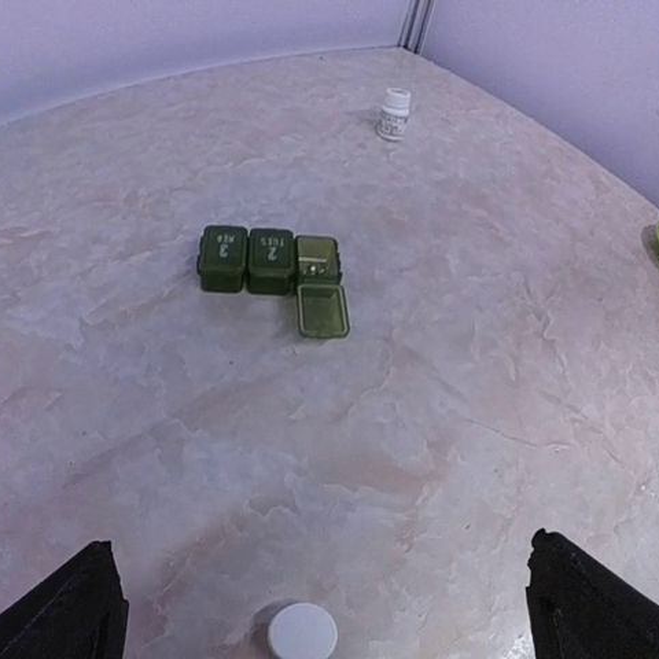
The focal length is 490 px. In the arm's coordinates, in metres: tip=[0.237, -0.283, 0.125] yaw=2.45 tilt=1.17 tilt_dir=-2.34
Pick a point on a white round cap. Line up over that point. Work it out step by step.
White round cap: pixel (304, 632)
Where the gripper would land: (277, 623)
Error right in the image: about 0.012 m
Error up in the image: about -0.003 m
Image right, in the arm's axes = (cos(yaw), sin(yaw)) = (cos(2.45), sin(2.45)) = (-0.770, 0.638)
Image up, in the arm's axes = (-sin(yaw), cos(yaw)) = (-0.638, -0.770)
Move = error right * image right + error up * image up = 0.012 * (-0.770, 0.638) + (-0.003) * (-0.638, -0.770) = (-0.007, 0.010) m
Goal = tip + move = (0.237, -0.283) + (-0.007, 0.010) = (0.230, -0.273) m
Distance to move = sqrt((-0.007)^2 + 0.010^2) = 0.012 m
Lined up already (within 0.02 m)? 0.012 < 0.02, so yes
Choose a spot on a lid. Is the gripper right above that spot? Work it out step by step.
Lid: pixel (321, 302)
Where the gripper would land: (277, 623)
Error right in the image: about 0.019 m
Error up in the image: about 0.175 m
Image right, in the arm's axes = (cos(yaw), sin(yaw)) = (cos(2.45), sin(2.45)) = (-0.770, 0.638)
Image up, in the arm's axes = (-sin(yaw), cos(yaw)) = (-0.638, -0.770)
Move = error right * image right + error up * image up = 0.019 * (-0.770, 0.638) + 0.175 * (-0.638, -0.770) = (-0.126, -0.123) m
Goal = tip + move = (0.237, -0.283) + (-0.126, -0.123) = (0.111, -0.406) m
Distance to move = sqrt((-0.126)^2 + (-0.123)^2) = 0.176 m
Lined up (within 0.02 m)? 0.176 >= 0.02, so no
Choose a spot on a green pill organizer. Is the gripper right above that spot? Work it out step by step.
Green pill organizer: pixel (224, 243)
Where the gripper would land: (277, 623)
Error right in the image: about -0.043 m
Error up in the image: about 0.211 m
Image right, in the arm's axes = (cos(yaw), sin(yaw)) = (cos(2.45), sin(2.45)) = (-0.770, 0.638)
Image up, in the arm's axes = (-sin(yaw), cos(yaw)) = (-0.638, -0.770)
Move = error right * image right + error up * image up = -0.043 * (-0.770, 0.638) + 0.211 * (-0.638, -0.770) = (-0.102, -0.190) m
Goal = tip + move = (0.237, -0.283) + (-0.102, -0.190) = (0.135, -0.473) m
Distance to move = sqrt((-0.102)^2 + (-0.190)^2) = 0.216 m
Lined up (within 0.02 m)? 0.216 >= 0.02, so no
